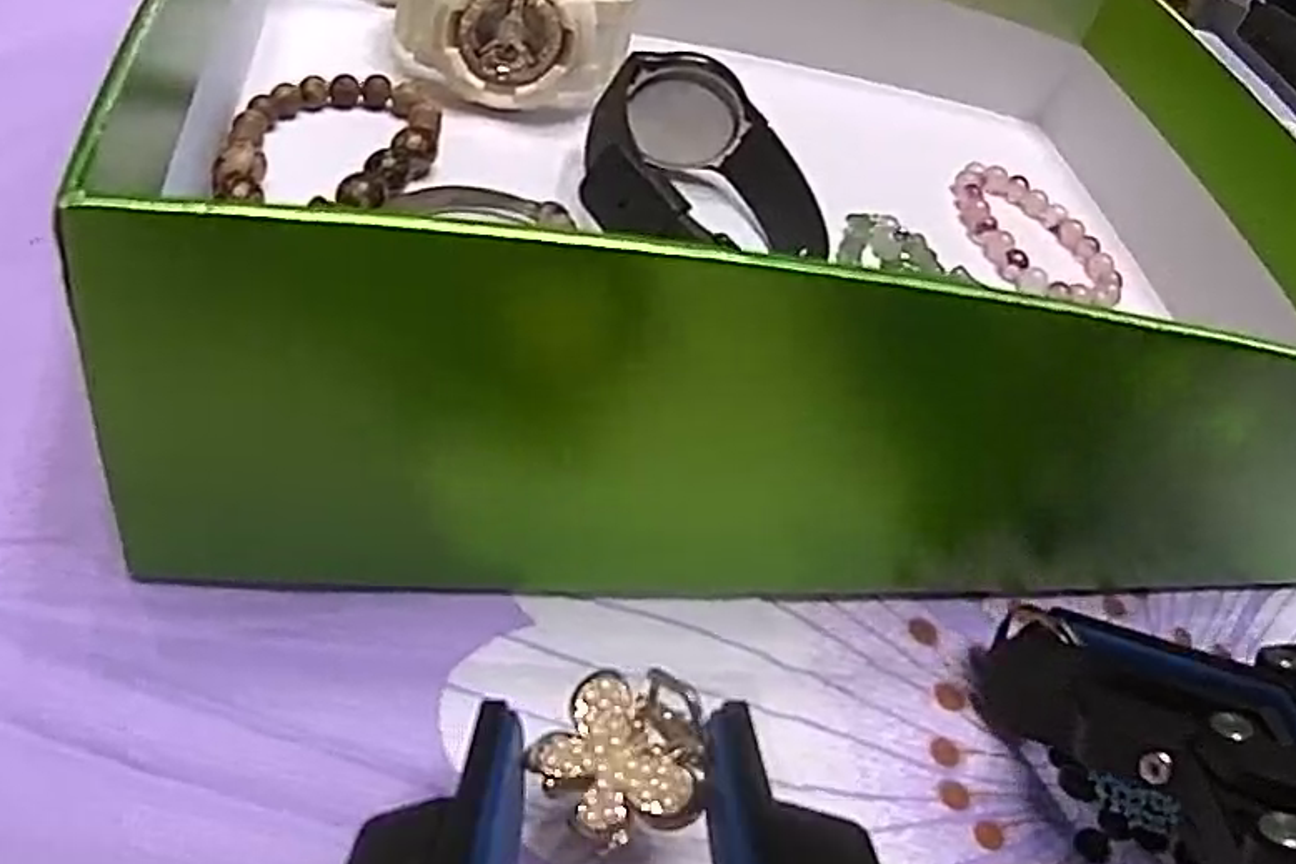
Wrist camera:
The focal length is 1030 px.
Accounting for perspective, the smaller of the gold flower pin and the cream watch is the gold flower pin.
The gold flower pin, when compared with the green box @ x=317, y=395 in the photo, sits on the right.
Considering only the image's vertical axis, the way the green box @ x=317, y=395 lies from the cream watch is down.
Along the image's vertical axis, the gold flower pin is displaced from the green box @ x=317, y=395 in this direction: down.
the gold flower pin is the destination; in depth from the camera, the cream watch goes closer
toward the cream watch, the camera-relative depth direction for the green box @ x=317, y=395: farther
